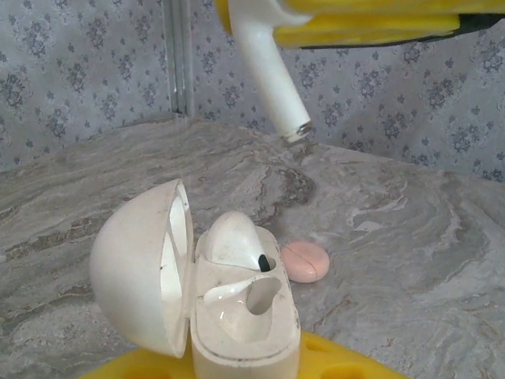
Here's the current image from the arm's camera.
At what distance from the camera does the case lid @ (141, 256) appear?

5.8 cm

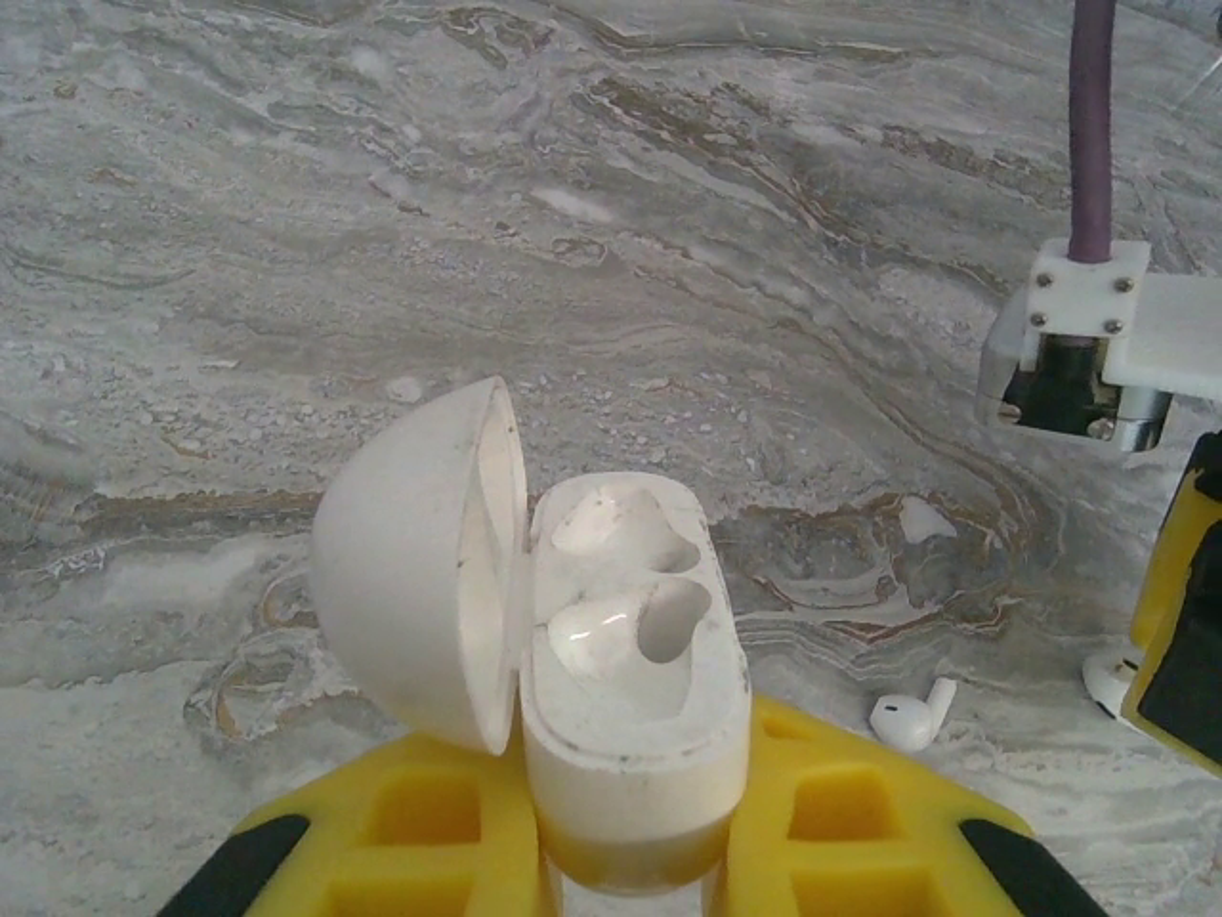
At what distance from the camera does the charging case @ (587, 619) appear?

7.2 cm

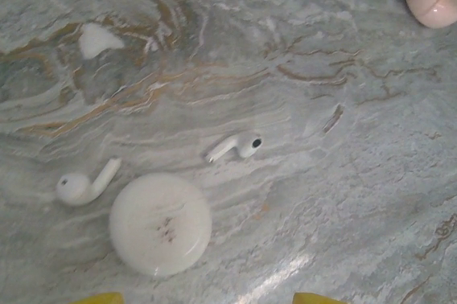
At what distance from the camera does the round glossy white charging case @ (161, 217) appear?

14.5 cm

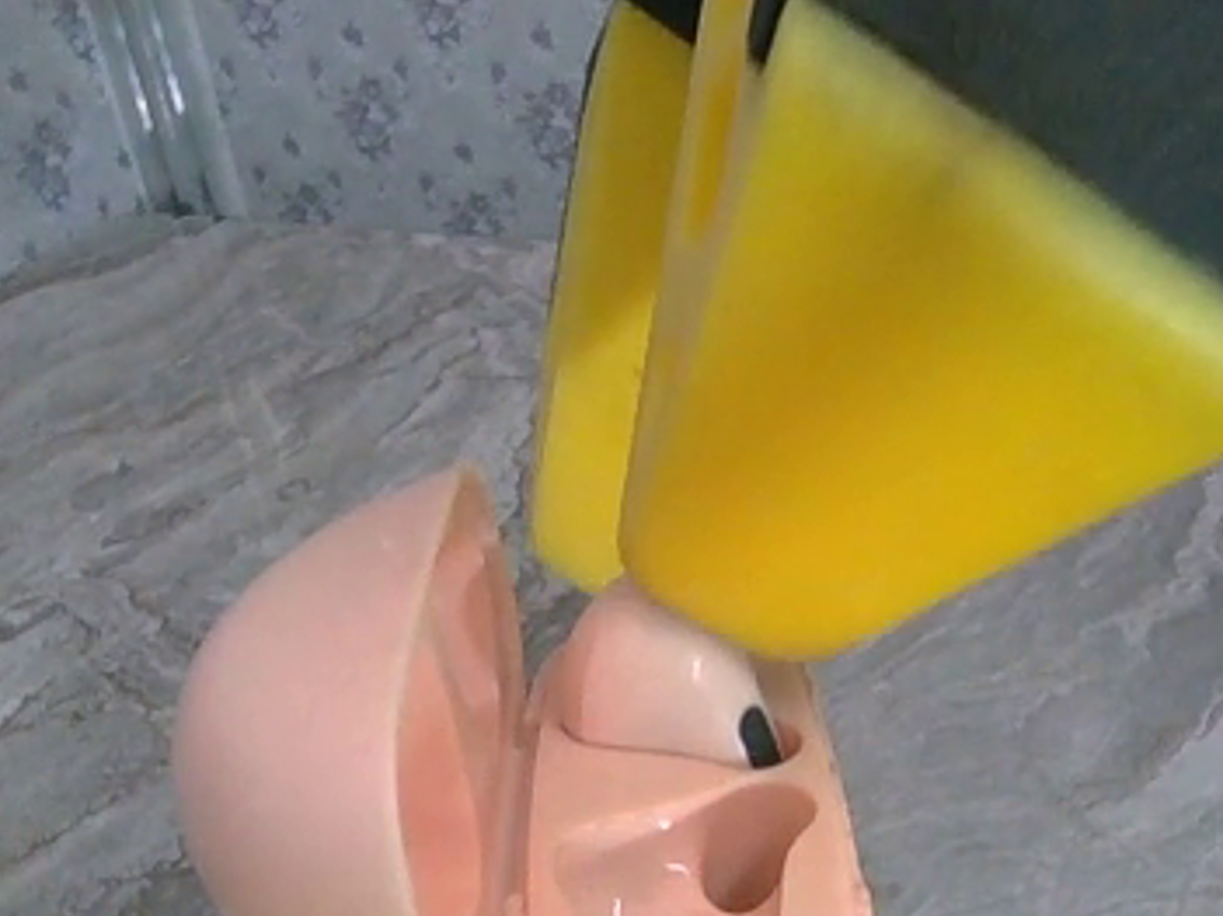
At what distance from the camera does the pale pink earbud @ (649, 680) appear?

8.9 cm

